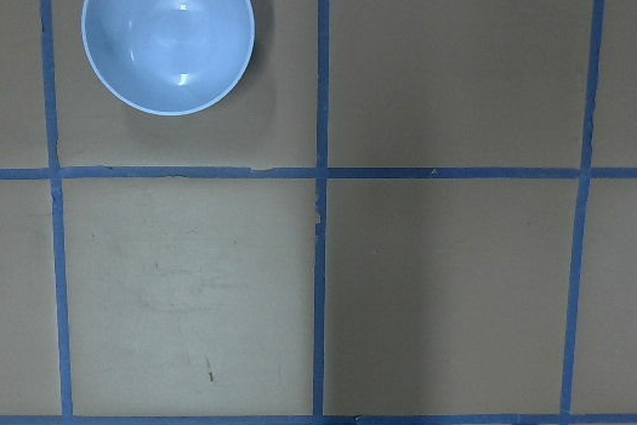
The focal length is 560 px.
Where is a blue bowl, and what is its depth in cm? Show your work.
Position in the image: (166, 13)
Opposite edges: (81, 29), (254, 29)
Size in the image = 254 − 81 = 173 px
Real size ≈ 13.4 cm
Depth = focal length × real size ÷ size in the image = 560 × 13.4 ÷ 173 = 43.4 cm
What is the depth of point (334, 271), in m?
0.53
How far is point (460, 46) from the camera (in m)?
0.50
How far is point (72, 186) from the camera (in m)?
0.51
